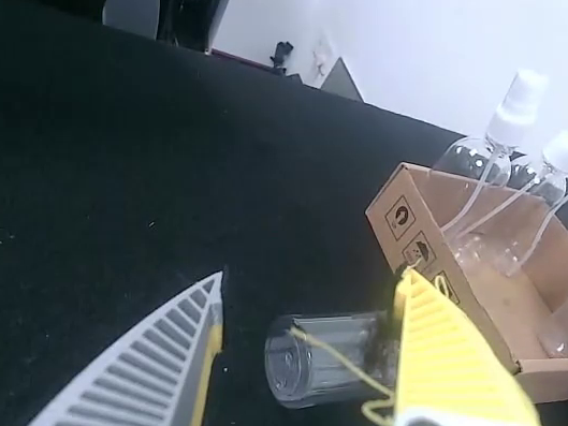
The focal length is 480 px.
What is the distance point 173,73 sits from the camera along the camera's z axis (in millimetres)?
411

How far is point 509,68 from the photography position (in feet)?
2.980

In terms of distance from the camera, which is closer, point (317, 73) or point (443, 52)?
point (443, 52)

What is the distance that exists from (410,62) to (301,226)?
98.1 centimetres

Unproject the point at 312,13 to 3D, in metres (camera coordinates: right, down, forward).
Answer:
(0.104, -0.711, 1.730)

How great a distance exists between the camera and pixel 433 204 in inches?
13.83

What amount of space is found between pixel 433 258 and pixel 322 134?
0.181 meters

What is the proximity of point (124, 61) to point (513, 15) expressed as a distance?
31.79 inches

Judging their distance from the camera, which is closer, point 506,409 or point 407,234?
point 506,409

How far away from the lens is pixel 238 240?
30.6cm

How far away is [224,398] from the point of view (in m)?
0.231

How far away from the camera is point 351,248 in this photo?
0.347 metres

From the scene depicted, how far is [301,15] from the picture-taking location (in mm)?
1781

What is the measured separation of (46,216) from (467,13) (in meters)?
1.018

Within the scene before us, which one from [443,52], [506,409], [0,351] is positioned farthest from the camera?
[443,52]

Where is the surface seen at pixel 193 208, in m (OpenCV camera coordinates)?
(-0.057, -0.003, 0.310)

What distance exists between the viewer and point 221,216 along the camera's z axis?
0.315 m

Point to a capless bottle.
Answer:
(326, 358)
